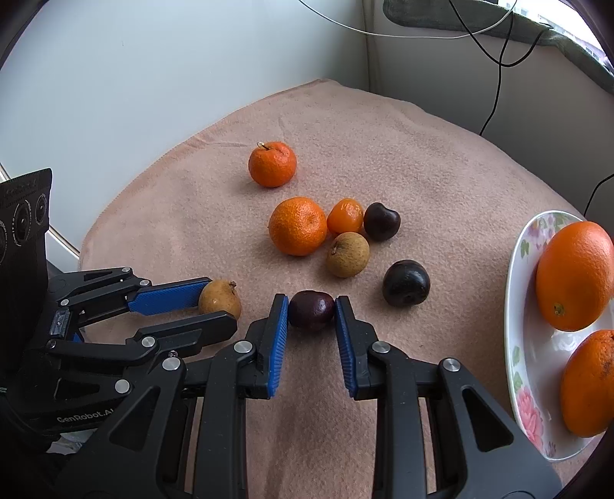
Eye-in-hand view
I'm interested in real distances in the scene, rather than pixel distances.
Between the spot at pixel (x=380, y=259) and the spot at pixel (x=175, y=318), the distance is 14.3 cm.
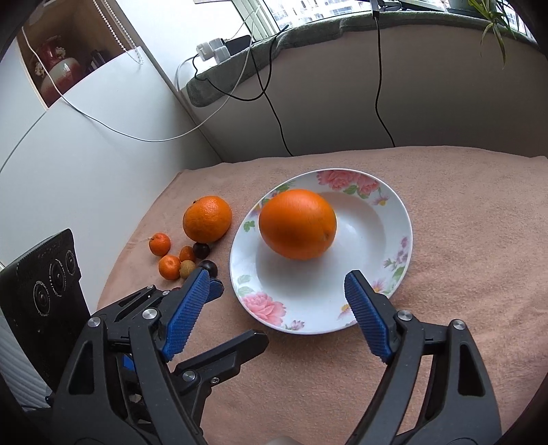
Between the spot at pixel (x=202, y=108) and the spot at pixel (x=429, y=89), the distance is 53.4 cm.
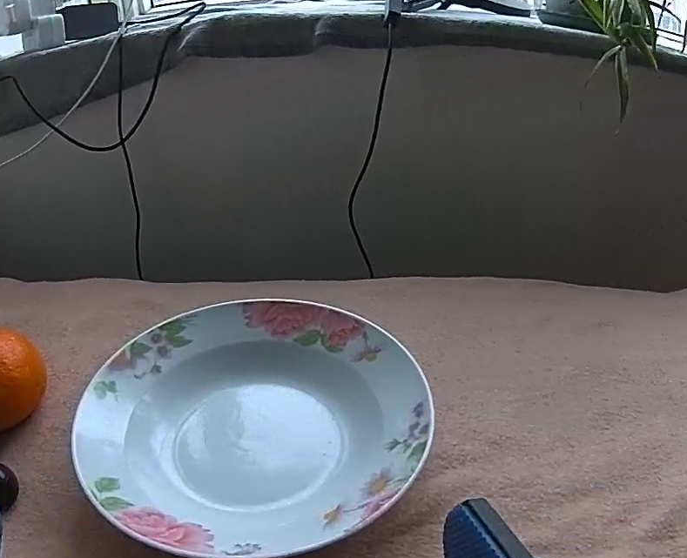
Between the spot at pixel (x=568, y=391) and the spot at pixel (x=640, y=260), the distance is 32.9 cm.
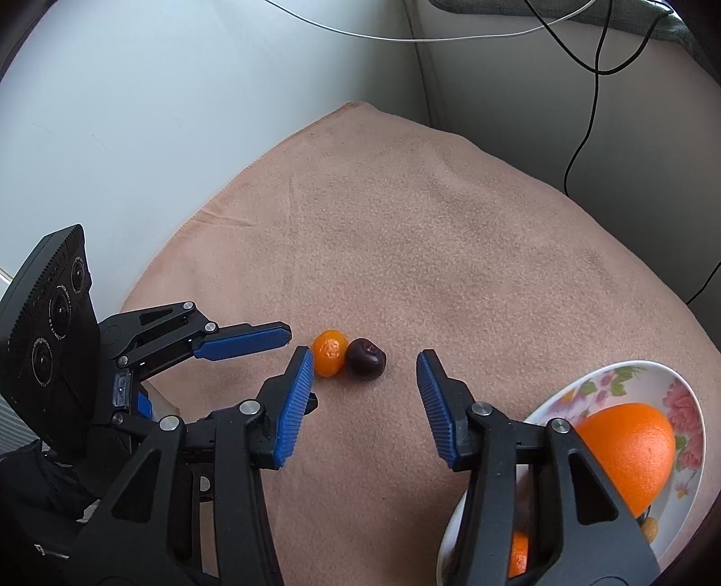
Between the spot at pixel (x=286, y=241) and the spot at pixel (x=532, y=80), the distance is 32.2 cm.
